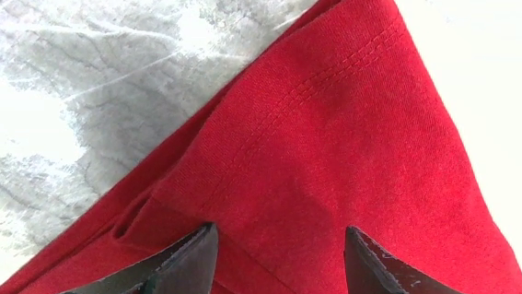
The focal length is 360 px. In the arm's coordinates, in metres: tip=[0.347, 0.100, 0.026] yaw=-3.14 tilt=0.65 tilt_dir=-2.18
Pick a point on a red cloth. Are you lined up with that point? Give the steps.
Red cloth: at (332, 135)
Going straight down, the gripper lands at: (266, 218)
Error right in the image ≈ 0.031 m
Error up in the image ≈ 0.036 m
Image right, in the arm's axes = (cos(yaw), sin(yaw)) = (cos(-3.14), sin(-3.14)) = (-1.000, -0.002)
Image up, in the arm's axes = (-sin(yaw), cos(yaw)) = (0.002, -1.000)
Move = error right × image right + error up × image up = 0.031 × (-1.000, -0.002) + 0.036 × (0.002, -1.000) = (-0.031, -0.036) m
New position = tip + move = (0.347, 0.100) + (-0.031, -0.036) = (0.316, 0.064) m
Distance to move = √((-0.031)² + (-0.036)²) = 0.048 m
Lined up (within 0.02 m)? 0.048 ≥ 0.02, so no
